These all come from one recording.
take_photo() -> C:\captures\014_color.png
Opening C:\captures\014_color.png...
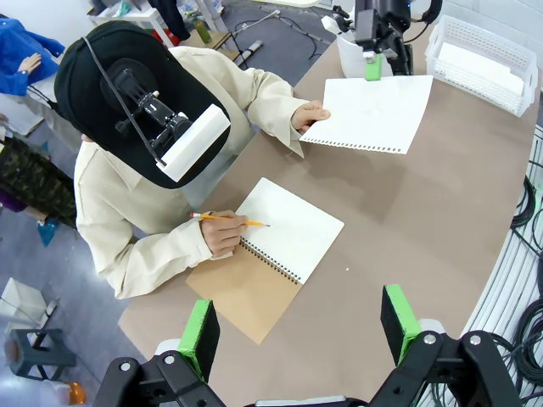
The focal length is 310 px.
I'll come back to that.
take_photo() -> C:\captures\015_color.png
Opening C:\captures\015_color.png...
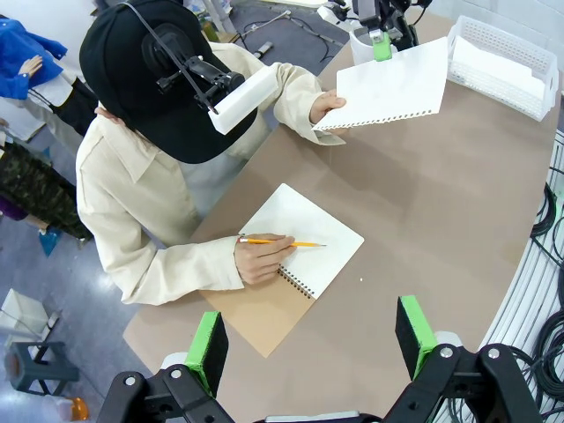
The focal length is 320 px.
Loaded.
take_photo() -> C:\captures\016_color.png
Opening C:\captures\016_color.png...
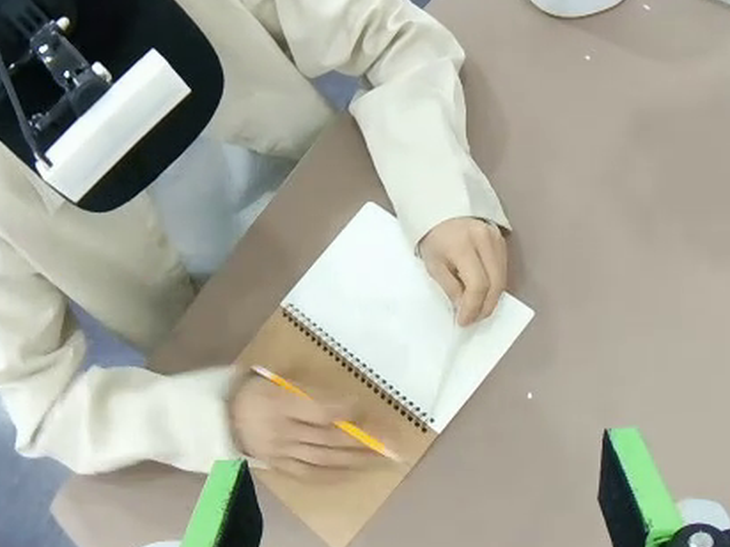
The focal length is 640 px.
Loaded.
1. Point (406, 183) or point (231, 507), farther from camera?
Point (406, 183).
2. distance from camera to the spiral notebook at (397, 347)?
0.58 metres.
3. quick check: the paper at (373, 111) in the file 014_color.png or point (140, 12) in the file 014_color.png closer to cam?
The paper at (373, 111) in the file 014_color.png.
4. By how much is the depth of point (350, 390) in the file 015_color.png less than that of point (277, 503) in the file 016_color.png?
0.09 metres.
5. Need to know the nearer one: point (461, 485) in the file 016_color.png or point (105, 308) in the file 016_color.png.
Point (461, 485) in the file 016_color.png.
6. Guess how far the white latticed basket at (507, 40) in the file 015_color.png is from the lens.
0.58 metres.
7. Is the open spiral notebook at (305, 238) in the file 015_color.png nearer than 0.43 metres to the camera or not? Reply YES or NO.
NO.
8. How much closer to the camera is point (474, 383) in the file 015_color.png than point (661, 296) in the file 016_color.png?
0.46 metres.
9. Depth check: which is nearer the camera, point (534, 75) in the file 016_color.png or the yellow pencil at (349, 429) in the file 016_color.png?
The yellow pencil at (349, 429) in the file 016_color.png.
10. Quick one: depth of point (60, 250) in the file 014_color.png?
1.81 metres.
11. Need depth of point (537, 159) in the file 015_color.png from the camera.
0.52 metres.
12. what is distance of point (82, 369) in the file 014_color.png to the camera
1.44 metres.
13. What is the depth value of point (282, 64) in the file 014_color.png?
1.98 metres.
